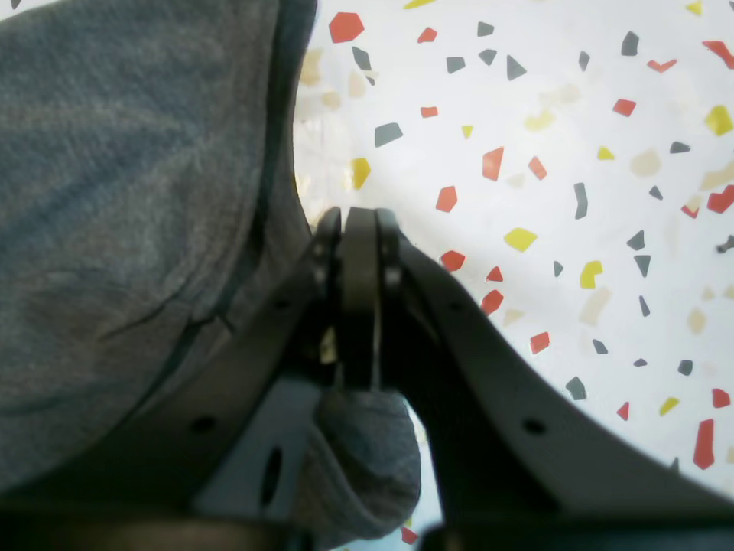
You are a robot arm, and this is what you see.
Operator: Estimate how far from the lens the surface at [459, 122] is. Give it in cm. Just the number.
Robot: 17.3
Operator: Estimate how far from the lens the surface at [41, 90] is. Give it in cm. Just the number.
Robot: 15.2
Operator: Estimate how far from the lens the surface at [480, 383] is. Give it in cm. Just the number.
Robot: 6.6
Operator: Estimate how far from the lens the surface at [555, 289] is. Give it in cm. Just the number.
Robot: 17.6
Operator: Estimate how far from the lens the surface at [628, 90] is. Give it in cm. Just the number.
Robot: 17.5
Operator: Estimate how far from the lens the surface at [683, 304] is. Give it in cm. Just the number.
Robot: 17.9
